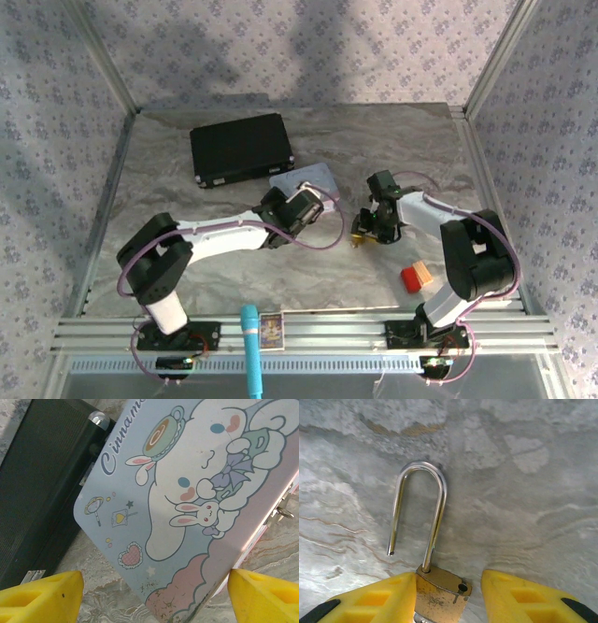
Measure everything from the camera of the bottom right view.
Q1. Please report the distance between the lens and the padlock at [439, 592].
A. 5 centimetres B. 9 centimetres C. 3 centimetres
A1. B. 9 centimetres

